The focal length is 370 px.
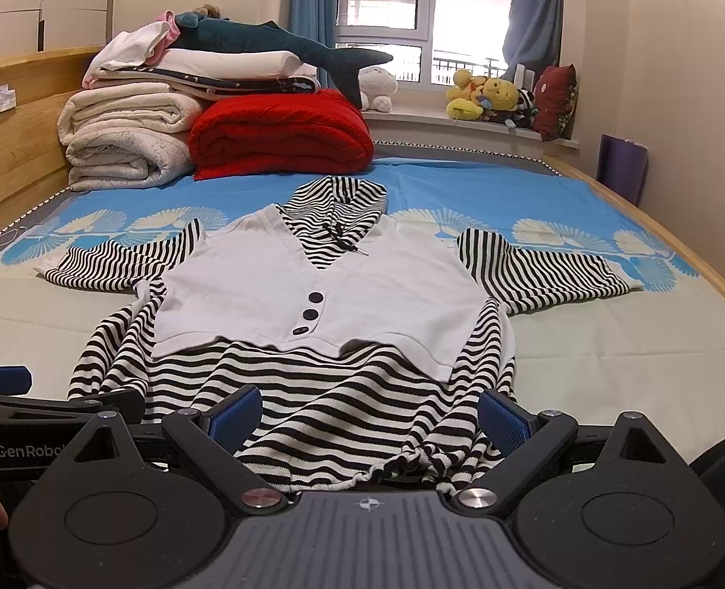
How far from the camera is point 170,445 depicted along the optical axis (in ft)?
0.250

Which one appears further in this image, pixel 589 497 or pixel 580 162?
pixel 580 162

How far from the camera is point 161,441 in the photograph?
78 millimetres

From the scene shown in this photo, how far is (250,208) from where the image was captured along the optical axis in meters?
0.859

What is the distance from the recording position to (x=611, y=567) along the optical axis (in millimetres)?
33

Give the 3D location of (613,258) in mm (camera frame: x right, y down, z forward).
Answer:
(565, -86, 692)

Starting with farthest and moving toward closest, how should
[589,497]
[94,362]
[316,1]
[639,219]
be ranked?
[316,1] > [639,219] > [94,362] > [589,497]

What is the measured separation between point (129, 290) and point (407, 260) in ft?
1.594

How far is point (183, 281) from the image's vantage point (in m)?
0.545

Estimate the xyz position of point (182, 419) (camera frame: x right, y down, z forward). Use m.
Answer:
(-0.047, 0.032, 0.084)

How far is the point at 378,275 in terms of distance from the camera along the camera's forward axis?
581 mm

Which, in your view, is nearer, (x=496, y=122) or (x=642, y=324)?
(x=642, y=324)

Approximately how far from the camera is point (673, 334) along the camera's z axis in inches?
18.11

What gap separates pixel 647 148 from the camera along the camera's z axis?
1.145 m

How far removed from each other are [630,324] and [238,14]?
1.789 meters

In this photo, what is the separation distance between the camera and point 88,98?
0.919 metres

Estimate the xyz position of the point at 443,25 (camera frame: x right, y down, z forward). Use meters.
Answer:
(0.514, -1.759, 1.898)

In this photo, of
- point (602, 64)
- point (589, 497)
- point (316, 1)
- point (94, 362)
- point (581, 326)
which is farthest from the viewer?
point (316, 1)

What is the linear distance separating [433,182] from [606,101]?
3.665 feet

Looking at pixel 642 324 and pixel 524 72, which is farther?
pixel 524 72

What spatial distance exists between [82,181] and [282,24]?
1.358m

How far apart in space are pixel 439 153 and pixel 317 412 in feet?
4.397

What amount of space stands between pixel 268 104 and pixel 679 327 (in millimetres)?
1161
